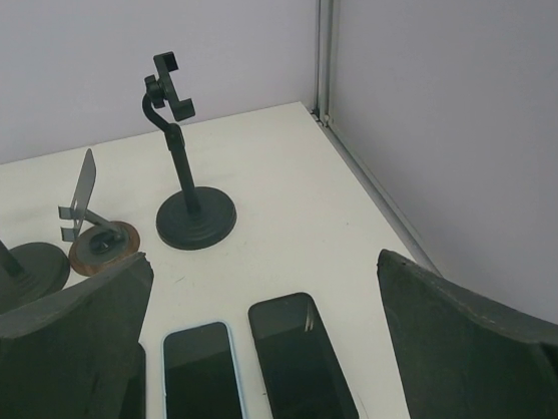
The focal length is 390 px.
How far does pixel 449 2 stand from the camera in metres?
0.40

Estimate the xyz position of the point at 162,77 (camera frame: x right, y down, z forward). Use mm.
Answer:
(-119, -135, 396)

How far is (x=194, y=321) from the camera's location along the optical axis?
43.3cm

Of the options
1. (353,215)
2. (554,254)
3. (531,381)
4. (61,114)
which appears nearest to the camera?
(531,381)

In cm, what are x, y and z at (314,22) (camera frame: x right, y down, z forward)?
(6.1, -32.3, 67.8)

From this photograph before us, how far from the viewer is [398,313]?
0.417 ft

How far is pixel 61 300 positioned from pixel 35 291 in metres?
0.44

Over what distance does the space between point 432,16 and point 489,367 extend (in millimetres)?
446

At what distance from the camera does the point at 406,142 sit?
1.767ft

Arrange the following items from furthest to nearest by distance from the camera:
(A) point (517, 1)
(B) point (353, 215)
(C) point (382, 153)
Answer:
(C) point (382, 153) → (B) point (353, 215) → (A) point (517, 1)

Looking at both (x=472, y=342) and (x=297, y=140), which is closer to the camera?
(x=472, y=342)

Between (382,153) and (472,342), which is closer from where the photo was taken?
(472,342)

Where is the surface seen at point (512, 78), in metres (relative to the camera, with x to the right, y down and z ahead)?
(0.207, -0.116, 0.351)

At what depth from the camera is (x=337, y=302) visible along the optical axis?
44.2 centimetres

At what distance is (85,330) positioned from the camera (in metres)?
0.09

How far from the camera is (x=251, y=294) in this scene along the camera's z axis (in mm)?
455

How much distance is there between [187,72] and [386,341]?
1.734 ft

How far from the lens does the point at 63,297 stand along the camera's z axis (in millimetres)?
96

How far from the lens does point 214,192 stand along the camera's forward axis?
1.844ft

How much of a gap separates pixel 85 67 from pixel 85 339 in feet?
2.08

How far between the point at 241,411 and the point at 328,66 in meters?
0.59

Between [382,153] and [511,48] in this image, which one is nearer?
[511,48]

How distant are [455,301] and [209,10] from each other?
63.7cm
